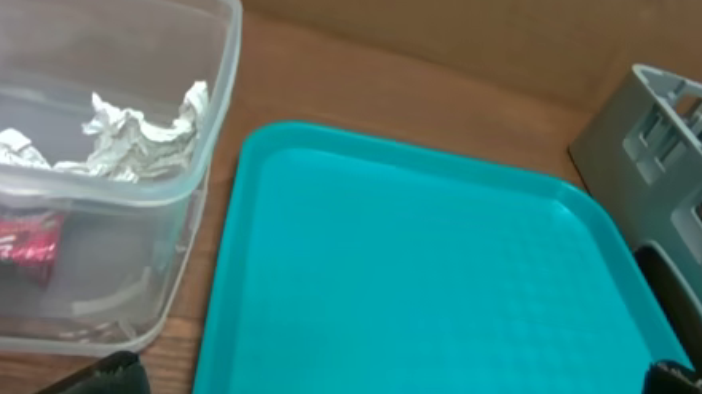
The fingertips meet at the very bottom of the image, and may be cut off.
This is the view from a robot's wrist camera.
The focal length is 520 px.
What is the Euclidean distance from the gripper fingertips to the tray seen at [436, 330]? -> 217 mm.
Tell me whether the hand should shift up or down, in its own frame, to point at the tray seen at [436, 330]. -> Down.
